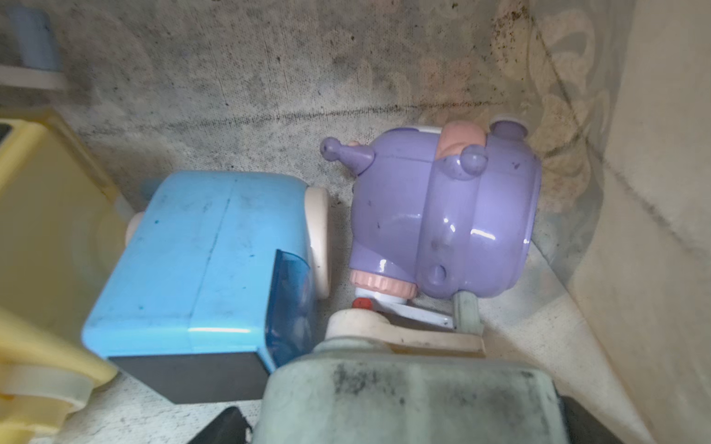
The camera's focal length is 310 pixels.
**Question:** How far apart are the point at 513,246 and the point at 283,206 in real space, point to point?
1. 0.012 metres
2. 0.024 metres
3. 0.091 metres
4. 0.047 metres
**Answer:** 3

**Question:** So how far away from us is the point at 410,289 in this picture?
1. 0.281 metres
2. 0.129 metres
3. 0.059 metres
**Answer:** 2

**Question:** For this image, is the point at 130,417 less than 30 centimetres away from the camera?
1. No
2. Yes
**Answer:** 2

